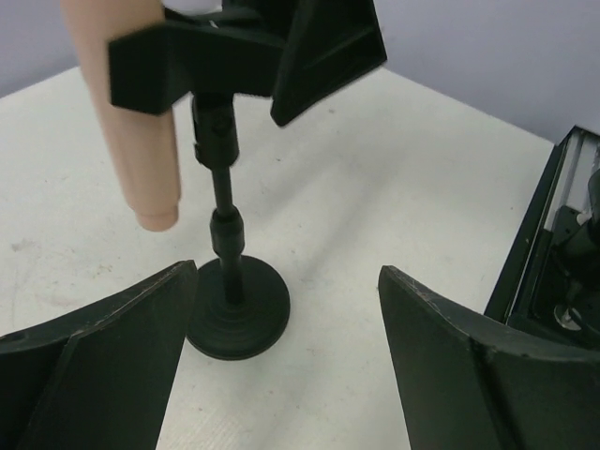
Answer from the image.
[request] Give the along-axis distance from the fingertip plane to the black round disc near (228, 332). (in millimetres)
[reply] 61 mm.
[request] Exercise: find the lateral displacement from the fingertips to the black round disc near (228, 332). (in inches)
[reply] Left: 2.4 in.
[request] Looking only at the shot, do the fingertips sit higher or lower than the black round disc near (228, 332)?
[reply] Higher.
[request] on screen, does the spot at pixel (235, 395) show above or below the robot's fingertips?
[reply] Below.
